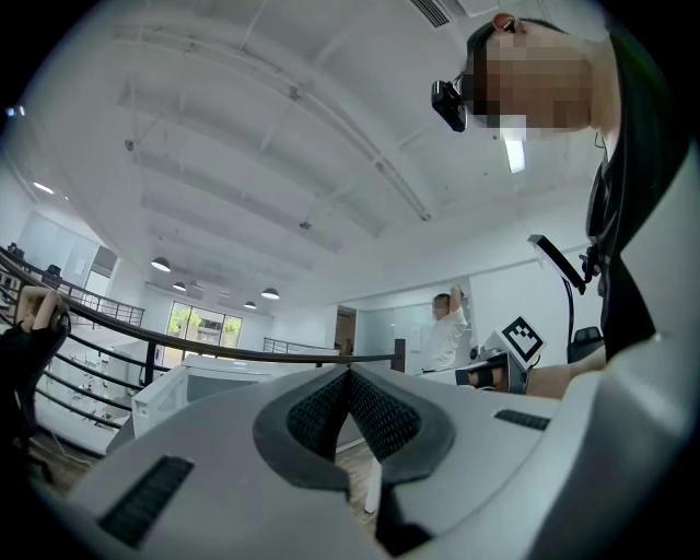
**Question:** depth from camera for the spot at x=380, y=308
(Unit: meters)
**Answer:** Around 5.667 m

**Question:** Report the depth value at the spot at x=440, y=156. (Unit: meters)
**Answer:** Around 1.957 m

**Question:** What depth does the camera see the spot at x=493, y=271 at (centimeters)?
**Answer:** Around 206.7 cm

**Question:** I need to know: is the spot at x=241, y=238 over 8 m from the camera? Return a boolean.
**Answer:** False

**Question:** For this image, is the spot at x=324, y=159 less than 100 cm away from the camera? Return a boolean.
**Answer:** False

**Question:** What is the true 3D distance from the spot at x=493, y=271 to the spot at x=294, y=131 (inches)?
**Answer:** Around 143.8 in

